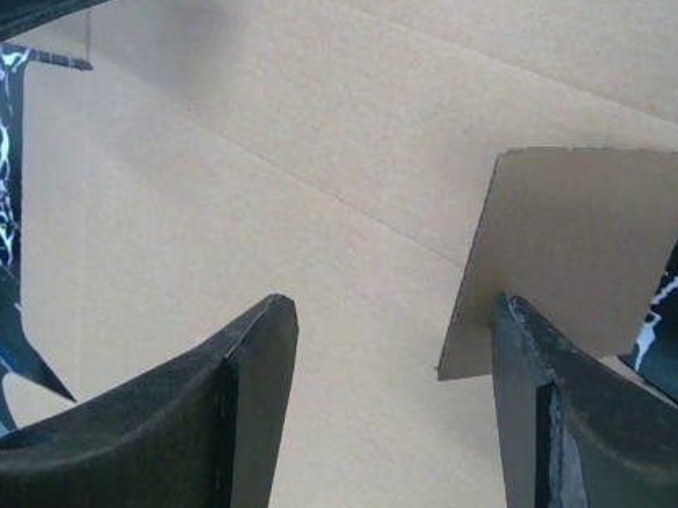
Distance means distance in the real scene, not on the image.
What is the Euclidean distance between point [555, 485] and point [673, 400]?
0.109 meters

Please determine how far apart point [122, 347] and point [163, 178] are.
0.099 meters

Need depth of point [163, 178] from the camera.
0.301 meters

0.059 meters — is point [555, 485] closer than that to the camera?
no

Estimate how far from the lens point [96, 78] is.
0.318 meters

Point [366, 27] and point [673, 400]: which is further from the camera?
point [366, 27]

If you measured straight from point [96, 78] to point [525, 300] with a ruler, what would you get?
0.240 meters

